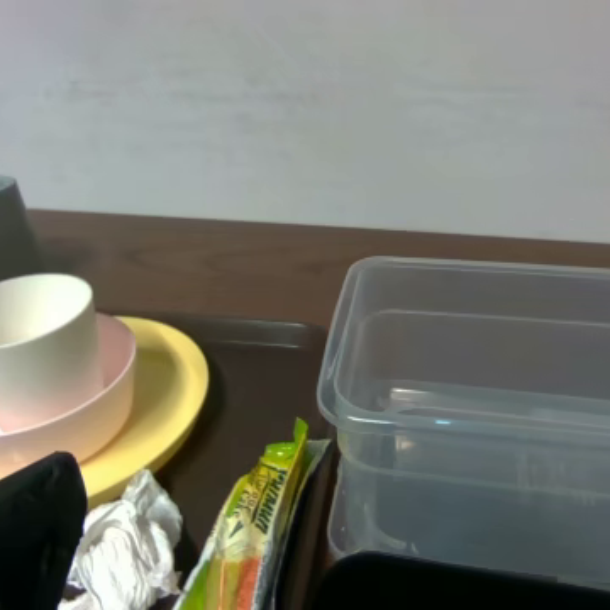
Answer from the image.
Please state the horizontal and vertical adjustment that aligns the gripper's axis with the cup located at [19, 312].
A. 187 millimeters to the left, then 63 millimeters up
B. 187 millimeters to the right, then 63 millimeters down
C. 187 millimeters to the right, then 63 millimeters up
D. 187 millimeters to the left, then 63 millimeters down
D.
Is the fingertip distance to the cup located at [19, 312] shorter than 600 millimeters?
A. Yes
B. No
A.
